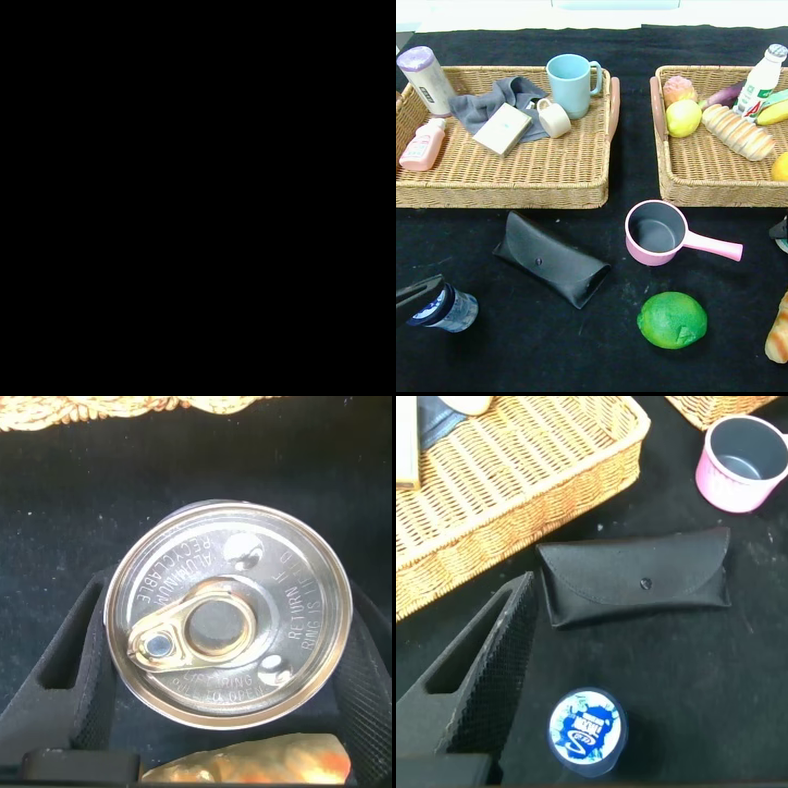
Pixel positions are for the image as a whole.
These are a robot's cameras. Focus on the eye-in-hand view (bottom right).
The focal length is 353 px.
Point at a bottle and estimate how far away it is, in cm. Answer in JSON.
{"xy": [588, 731], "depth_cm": 20.4}
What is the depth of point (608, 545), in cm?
30.2
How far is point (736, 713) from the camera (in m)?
0.29
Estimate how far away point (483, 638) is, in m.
0.09
